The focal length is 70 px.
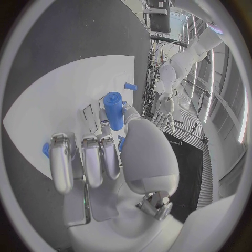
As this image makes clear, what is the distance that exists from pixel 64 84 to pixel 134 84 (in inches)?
12.10

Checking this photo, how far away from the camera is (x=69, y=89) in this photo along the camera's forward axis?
0.09m

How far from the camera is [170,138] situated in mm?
1016

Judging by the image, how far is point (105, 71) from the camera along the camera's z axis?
14.6cm

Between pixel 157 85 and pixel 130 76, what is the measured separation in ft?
0.41

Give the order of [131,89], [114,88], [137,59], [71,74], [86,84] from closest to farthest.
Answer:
[71,74] → [86,84] → [114,88] → [131,89] → [137,59]

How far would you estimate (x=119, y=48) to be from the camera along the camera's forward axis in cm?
16.0

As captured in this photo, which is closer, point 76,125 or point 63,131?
point 63,131

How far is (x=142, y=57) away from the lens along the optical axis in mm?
348

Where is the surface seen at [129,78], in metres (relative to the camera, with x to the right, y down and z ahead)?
(0.022, -0.152, 0.264)

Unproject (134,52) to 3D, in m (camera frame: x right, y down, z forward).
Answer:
(0.044, -0.255, 0.242)

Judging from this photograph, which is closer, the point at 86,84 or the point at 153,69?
the point at 86,84

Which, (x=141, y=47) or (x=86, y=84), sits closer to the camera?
(x=86, y=84)

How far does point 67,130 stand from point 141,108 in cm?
62.2

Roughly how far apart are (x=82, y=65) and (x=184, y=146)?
59.14 inches

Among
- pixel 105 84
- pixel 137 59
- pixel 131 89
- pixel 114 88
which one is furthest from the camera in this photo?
pixel 137 59

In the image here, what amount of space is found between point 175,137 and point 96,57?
1.30 metres

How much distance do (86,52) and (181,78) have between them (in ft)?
1.27

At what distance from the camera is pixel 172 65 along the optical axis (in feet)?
0.81

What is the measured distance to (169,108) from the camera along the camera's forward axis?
11.77 inches

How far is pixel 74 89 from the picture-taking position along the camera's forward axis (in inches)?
3.76

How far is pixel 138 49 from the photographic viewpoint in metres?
0.27

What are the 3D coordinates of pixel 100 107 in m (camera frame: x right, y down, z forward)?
(-0.056, -0.035, 0.164)
